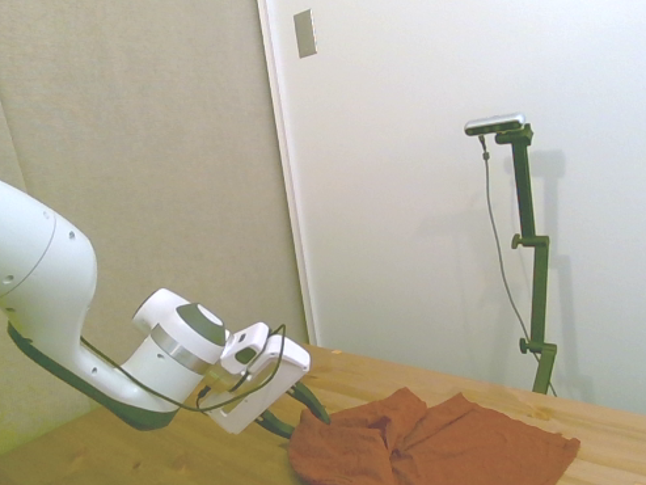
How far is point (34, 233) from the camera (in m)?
0.483
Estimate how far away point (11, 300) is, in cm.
50.0
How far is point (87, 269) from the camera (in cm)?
53.4
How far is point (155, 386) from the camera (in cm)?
66.3
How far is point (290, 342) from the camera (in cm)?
80.4
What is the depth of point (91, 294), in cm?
55.1
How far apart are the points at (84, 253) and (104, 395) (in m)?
0.195
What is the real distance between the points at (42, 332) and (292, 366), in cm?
36.1
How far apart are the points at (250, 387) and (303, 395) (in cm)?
8.5
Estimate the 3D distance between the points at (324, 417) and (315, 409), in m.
0.021
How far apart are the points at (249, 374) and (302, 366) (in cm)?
8.5
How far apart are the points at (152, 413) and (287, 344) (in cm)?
22.2
